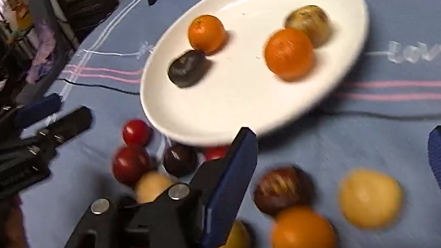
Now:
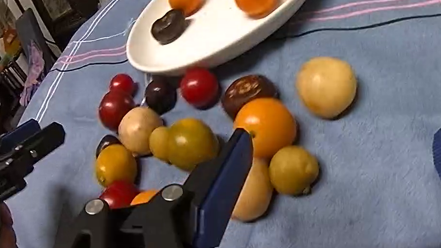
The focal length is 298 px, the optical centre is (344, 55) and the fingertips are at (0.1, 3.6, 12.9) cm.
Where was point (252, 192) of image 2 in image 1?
out of view
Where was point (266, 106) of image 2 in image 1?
[305, 219]
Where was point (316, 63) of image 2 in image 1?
[361, 177]
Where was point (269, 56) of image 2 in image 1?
[303, 135]
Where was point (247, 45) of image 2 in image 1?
[280, 126]
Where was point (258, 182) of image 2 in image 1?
out of view
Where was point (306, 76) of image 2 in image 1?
[350, 191]
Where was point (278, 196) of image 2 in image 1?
out of view
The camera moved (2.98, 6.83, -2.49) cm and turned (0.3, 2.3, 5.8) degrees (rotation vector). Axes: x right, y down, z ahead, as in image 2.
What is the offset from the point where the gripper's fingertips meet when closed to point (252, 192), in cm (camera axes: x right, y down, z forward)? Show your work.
In image 1: out of view, so can't triangulate
Estimated depth ~ 14.1 cm
Right of the camera ~ -4.9 cm
Down from the camera ~ 7.3 cm
Offset = (right, down, depth) - fingertips = (-4.9, 7.3, 14.1) - (0.1, 3.6, 12.9) = (-5.0, 3.7, 1.2) cm
Between the fingers? no
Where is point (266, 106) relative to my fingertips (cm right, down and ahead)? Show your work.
In image 1: (305, 219)
Lens distortion: too large to triangulate
Estimated depth ~ 16.9 cm
Right of the camera ~ -4.6 cm
Down from the camera ~ 3.0 cm
Offset = (right, down, depth) - fingertips = (-4.6, 3.0, 16.9) - (0.1, 3.6, 12.9) = (-4.7, -0.6, 4.0) cm
Between the fingers? no
